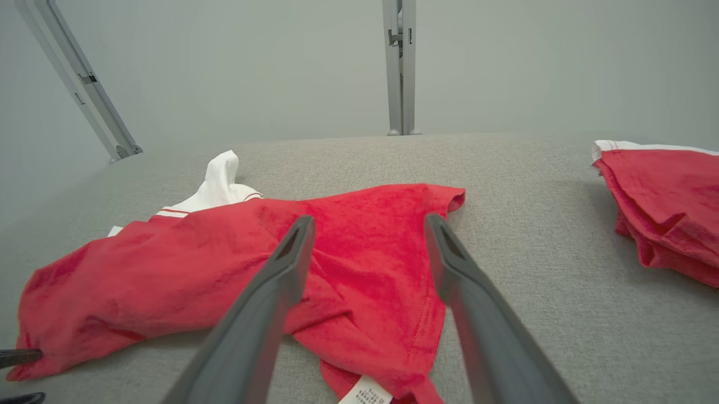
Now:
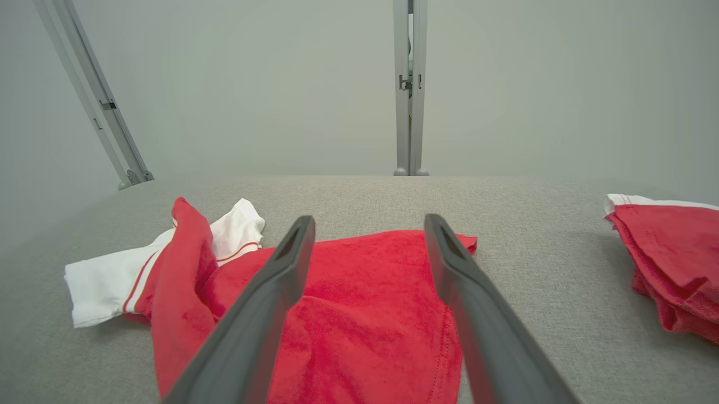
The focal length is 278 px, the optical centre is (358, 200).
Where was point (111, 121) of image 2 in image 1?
[93, 95]
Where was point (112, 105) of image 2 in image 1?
[92, 78]
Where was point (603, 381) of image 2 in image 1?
[581, 314]
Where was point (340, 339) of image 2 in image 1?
[333, 286]
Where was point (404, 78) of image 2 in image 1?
[394, 34]
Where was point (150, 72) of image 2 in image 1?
[127, 39]
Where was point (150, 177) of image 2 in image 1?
[139, 151]
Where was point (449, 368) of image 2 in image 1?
[435, 307]
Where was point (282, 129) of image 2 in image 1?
[270, 94]
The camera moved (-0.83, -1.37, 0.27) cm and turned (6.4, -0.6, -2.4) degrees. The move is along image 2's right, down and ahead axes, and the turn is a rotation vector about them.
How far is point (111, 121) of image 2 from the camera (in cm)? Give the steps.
In image 1: (93, 95)
Lens distortion: too large to triangulate
Depth by eye ~ 92.6 cm
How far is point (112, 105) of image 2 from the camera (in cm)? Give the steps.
In image 1: (92, 78)
Lens distortion: too large to triangulate
Depth by eye ~ 92.5 cm
